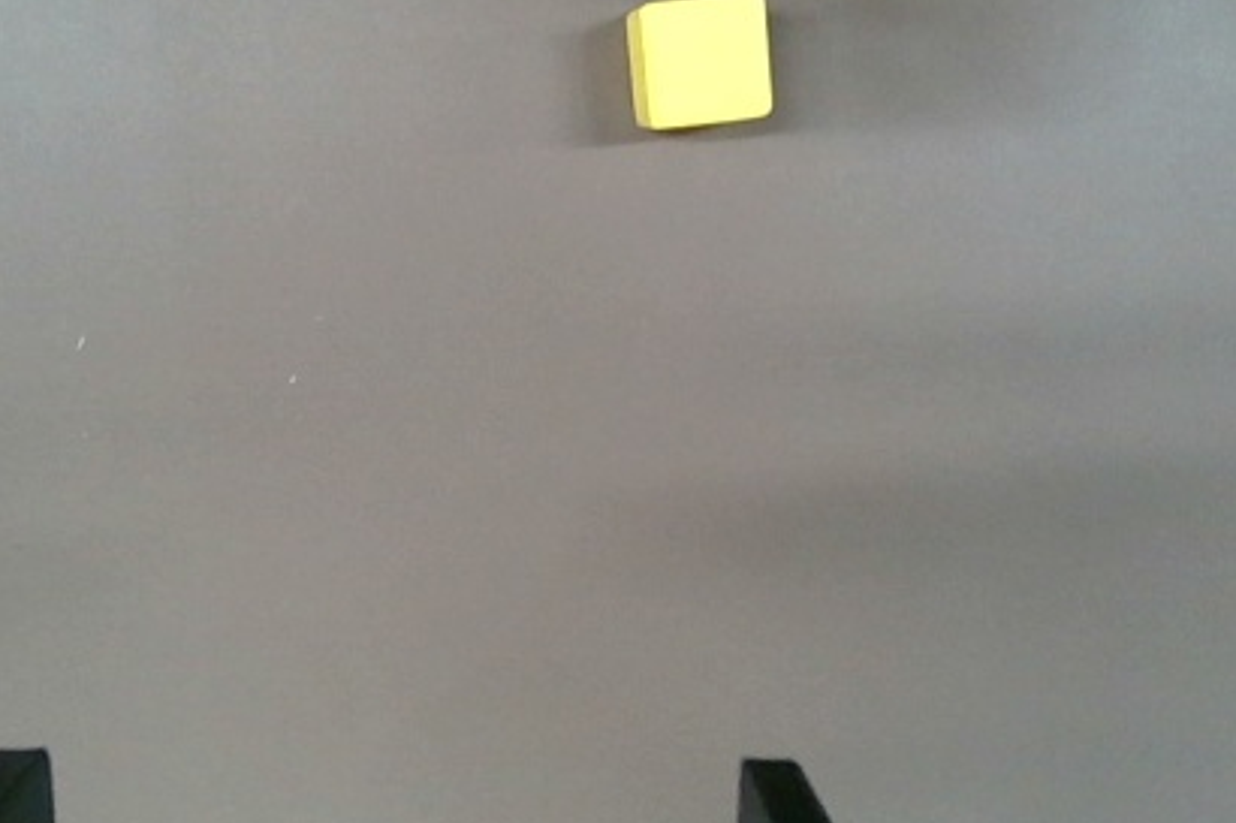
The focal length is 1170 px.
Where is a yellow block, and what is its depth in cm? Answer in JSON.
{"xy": [700, 49], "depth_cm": 46.4}
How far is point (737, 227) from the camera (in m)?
0.532
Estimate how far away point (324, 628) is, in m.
0.573
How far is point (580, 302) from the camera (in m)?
0.539
